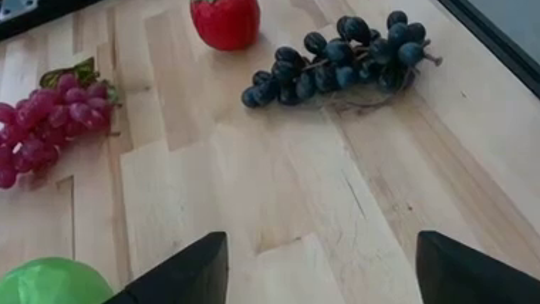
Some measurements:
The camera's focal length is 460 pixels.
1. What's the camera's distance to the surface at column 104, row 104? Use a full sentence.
The camera is separated from the surface at column 104, row 104 by 418 millimeters.
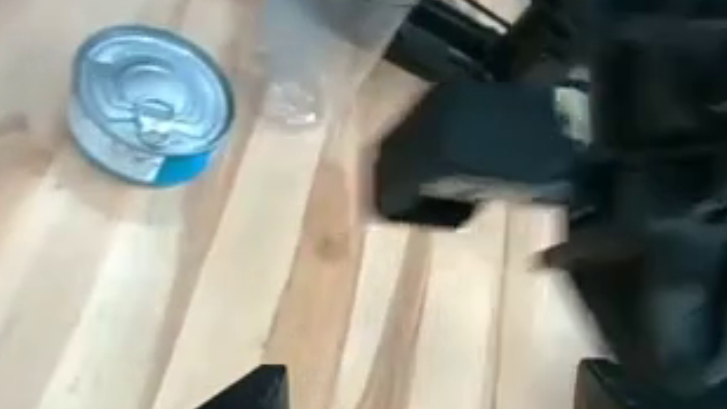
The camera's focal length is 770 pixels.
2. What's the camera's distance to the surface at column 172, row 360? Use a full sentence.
The camera is separated from the surface at column 172, row 360 by 367 millimeters.
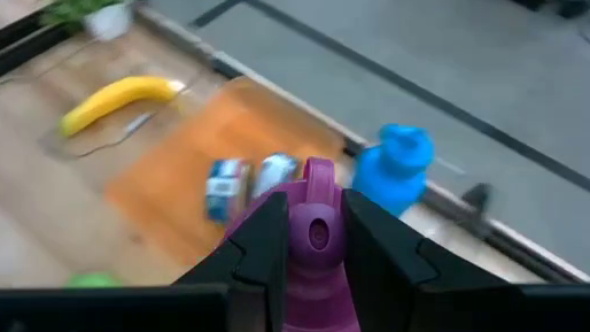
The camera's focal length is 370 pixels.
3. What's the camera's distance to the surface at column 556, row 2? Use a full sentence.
The camera is separated from the surface at column 556, row 2 by 2285 millimeters.
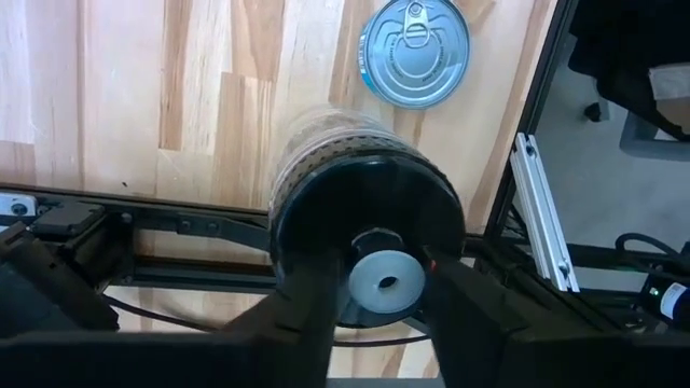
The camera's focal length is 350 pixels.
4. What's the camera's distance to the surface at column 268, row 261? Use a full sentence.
The camera is separated from the surface at column 268, row 261 by 332 millimeters.
